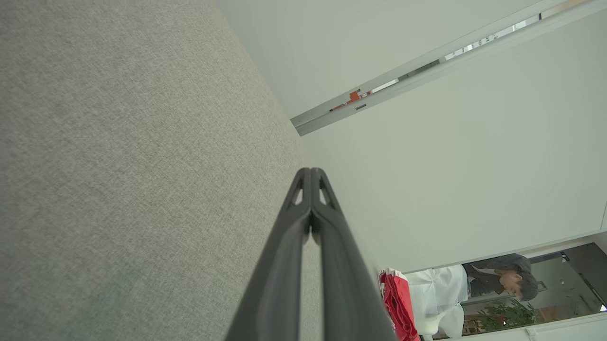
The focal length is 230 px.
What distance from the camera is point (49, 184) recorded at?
0.397 ft

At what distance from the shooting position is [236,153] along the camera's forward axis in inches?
10.39

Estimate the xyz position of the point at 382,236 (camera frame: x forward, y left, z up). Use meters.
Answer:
(1.059, -0.369, -0.344)

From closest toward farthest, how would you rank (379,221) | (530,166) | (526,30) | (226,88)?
1. (226,88)
2. (526,30)
3. (530,166)
4. (379,221)

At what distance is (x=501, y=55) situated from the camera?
61.9cm

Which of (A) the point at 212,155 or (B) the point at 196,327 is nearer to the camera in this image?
(B) the point at 196,327

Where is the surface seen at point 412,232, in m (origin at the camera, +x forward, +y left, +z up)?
(1.020, -0.489, -0.314)

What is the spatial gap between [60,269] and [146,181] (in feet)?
0.226

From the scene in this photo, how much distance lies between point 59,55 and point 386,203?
984 mm

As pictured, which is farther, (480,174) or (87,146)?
(480,174)

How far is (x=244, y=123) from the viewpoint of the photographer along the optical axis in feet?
0.984

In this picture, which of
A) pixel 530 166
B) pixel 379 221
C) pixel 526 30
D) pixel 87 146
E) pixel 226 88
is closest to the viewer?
pixel 87 146

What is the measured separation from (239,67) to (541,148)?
3.093 feet

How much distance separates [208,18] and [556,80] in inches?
35.46

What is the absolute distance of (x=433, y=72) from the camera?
67.2cm

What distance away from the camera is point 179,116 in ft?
0.695

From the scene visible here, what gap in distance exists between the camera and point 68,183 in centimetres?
12.8

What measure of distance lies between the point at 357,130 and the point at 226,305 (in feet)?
2.289

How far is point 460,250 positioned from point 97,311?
128.7 cm

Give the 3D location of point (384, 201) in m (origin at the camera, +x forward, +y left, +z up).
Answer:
(0.947, -0.339, -0.162)

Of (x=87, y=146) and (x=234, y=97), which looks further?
(x=234, y=97)

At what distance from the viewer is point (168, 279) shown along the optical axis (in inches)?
6.29

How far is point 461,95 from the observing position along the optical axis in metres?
0.691
